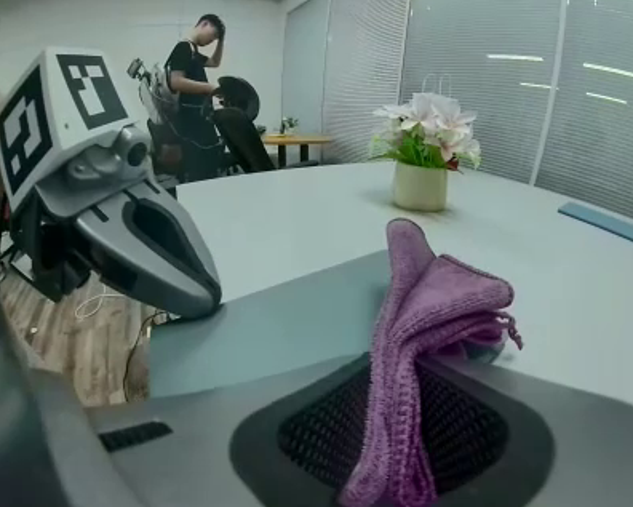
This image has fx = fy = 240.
Less than 10 cm from the camera: is that where point (298,307) is? Write 1 for yes and 0 for no. 0
From the camera, how far is point (342,127)? Measure in cm. Just the number. 226.5
Can you tell how far point (328,275) is from the camera? Measure in cm. Just the number. 22.1
How much farther from the viewer is point (525,82) than point (325,354)? Measure in cm. Just the number. 65.2
farther from camera: point (414,128) or point (333,163)? point (333,163)
How far off is point (333,163) from point (298,307)? Measure in cm. Just the number. 257.8
